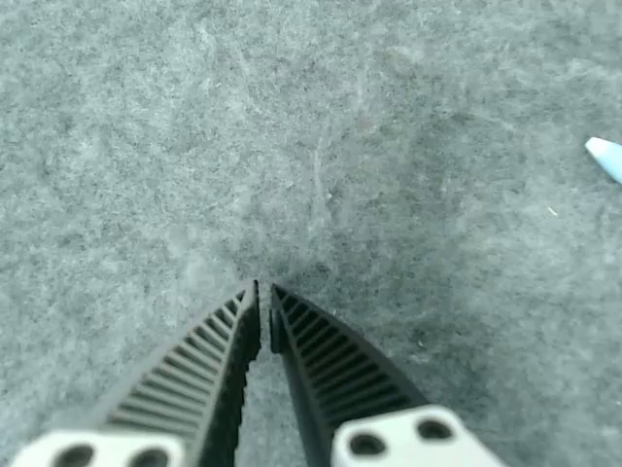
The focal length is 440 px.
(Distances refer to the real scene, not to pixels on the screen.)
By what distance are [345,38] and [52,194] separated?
11.8 cm

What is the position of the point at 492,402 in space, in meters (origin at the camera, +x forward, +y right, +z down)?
(0.131, 0.054, 0.049)

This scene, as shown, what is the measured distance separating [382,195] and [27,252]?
12.3 cm

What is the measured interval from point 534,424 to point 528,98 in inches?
4.07

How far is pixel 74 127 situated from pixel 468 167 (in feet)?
0.458

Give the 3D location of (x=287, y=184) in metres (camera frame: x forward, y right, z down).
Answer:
(0.149, -0.008, -0.017)

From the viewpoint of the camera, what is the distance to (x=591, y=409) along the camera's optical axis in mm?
128

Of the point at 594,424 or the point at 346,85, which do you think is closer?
the point at 594,424

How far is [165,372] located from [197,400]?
1.1cm

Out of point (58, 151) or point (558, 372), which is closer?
point (558, 372)

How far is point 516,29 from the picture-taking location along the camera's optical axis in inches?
6.04

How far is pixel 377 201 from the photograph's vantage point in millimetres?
145

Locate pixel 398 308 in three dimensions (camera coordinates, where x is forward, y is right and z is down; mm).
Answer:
(138, 28, 23)

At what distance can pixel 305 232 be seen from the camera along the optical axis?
0.476 feet

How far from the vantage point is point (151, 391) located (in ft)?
0.281

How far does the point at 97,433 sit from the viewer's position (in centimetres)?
7.5

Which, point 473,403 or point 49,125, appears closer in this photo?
point 473,403

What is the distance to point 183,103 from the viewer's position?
0.519ft

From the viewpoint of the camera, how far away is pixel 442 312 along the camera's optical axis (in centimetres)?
13.7

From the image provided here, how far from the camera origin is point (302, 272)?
0.468ft

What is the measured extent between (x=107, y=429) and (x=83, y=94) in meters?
0.130
